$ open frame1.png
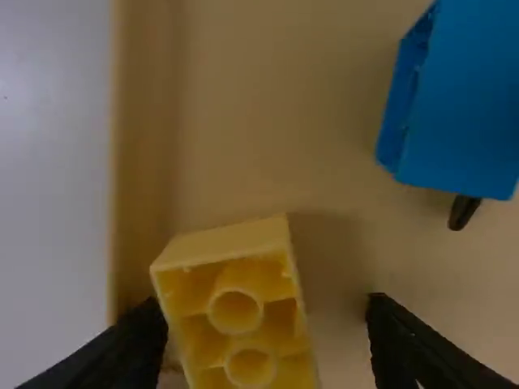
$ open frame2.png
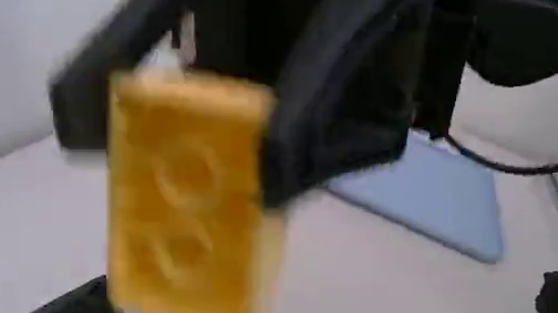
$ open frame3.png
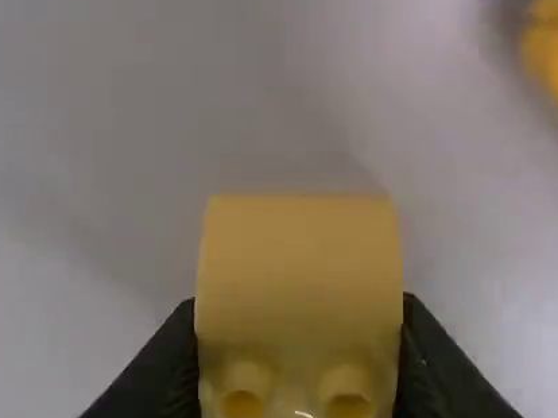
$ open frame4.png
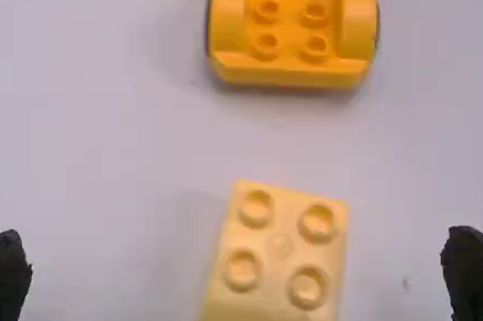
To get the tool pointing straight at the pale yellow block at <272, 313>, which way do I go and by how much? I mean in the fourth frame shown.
right 0.8 cm / down 1.4 cm
